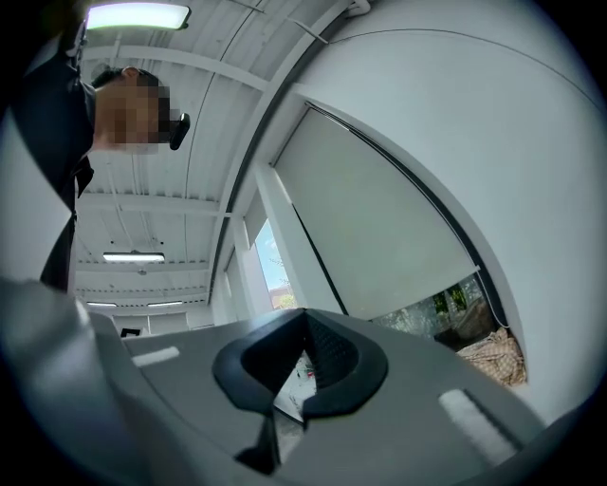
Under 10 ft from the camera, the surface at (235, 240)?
Yes.
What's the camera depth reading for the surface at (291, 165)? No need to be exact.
Around 4 ft.
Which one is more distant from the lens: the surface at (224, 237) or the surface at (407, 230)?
It would be the surface at (224, 237).
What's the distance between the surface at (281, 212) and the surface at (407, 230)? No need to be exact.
The distance is about 3 ft.
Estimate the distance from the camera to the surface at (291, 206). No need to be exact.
The camera is 4 ft from the surface at (291, 206).
